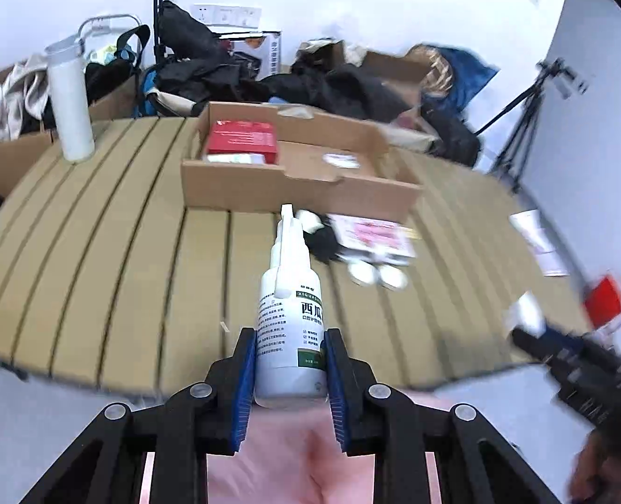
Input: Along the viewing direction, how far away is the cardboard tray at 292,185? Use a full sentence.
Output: The cardboard tray at 292,185 has a depth from the camera of 34.2 centimeters.
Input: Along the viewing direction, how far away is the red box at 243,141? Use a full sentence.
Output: The red box at 243,141 has a depth from the camera of 40.7 centimeters.
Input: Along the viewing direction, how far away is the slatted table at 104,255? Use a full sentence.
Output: The slatted table at 104,255 has a depth from the camera of 26.6 centimeters.
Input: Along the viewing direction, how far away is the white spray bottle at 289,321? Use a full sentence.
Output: The white spray bottle at 289,321 has a depth from the camera of 11.0 centimeters.
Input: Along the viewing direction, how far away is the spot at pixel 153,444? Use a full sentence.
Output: The spot at pixel 153,444 has a depth from the camera of 5.8 centimeters.
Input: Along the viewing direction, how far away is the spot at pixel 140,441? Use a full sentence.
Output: The spot at pixel 140,441 has a depth from the camera of 5.5 centimeters.
